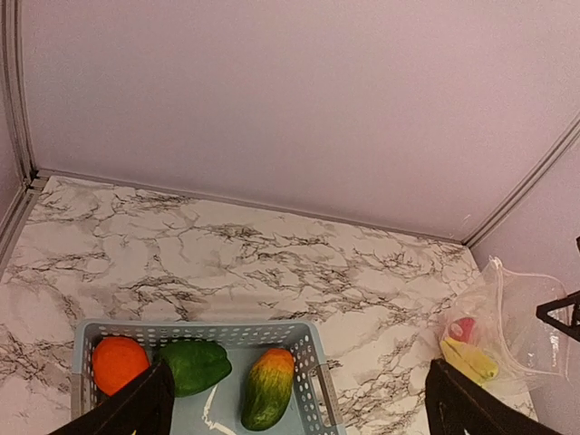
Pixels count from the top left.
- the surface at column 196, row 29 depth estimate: 370 millimetres
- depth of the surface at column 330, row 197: 664 millimetres
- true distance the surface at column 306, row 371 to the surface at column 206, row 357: 133 millimetres
